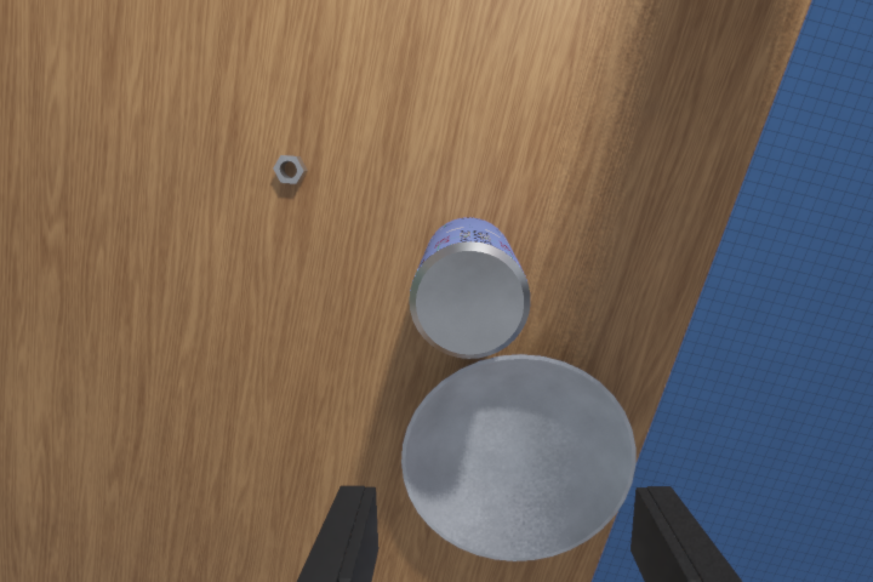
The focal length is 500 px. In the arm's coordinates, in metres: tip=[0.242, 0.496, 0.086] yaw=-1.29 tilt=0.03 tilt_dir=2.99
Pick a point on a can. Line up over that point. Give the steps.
Can: pixel (469, 290)
Going straight down, the gripper lands at: (481, 306)
Gap right in the image ~ -0.006 m
Gap up in the image ~ 0.009 m
Image right, in the arm's axes = (cos(yaw), sin(yaw)) = (cos(-1.29), sin(-1.29)) = (0.277, -0.961)
Image up, in the arm's axes = (-sin(yaw), cos(yaw)) = (0.961, 0.277)
Move = gap right * image right + gap up * image up = -0.006 * (0.277, -0.961) + 0.009 * (0.961, 0.277) = (0.007, 0.008) m
Goal = tip + move = (0.242, 0.496) + (0.007, 0.008) = (0.249, 0.504) m
Length of the move = sqrt(0.007**2 + 0.008**2) = 0.011 m
Lined up before moving (within 0.02 m)? 0.011 < 0.02, so yes
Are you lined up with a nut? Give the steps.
Nut: pixel (281, 169)
Going straight down, the gripper lands at: (481, 306)
Gap right in the image ~ -0.142 m
Gap up in the image ~ 0.069 m
Image right, in the arm's axes = (cos(yaw), sin(yaw)) = (cos(-1.29), sin(-1.29)) = (0.277, -0.961)
Image up, in the arm's axes = (-sin(yaw), cos(yaw)) = (0.961, 0.277)
Move = gap right * image right + gap up * image up = -0.142 * (0.277, -0.961) + 0.069 * (0.961, 0.277) = (0.027, 0.156) m
Goal = tip + move = (0.242, 0.496) + (0.027, 0.156) = (0.269, 0.652) m
Length of the move = sqrt(0.027**2 + 0.156**2) = 0.158 m
Lined up (within 0.02 m)? 0.158 >= 0.02, so no
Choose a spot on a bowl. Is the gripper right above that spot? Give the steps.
Bowl: pixel (518, 457)
Going straight down, the gripper lands at: (481, 306)
Gap right in the image ~ 0.037 m
Gap up in the image ~ -0.168 m
Image right, in the arm's axes = (cos(yaw), sin(yaw)) = (cos(-1.29), sin(-1.29)) = (0.277, -0.961)
Image up, in the arm's axes = (-sin(yaw), cos(yaw)) = (0.961, 0.277)
Move = gap right * image right + gap up * image up = 0.037 * (0.277, -0.961) + (-0.168) * (0.961, 0.277) = (-0.151, -0.082) m
Goal = tip + move = (0.242, 0.496) + (-0.151, -0.082) = (0.091, 0.414) m
Length of the move = sqrt((-0.151)**2 + (-0.082)**2) = 0.172 m
Lined up (within 0.02 m)? 0.172 >= 0.02, so no
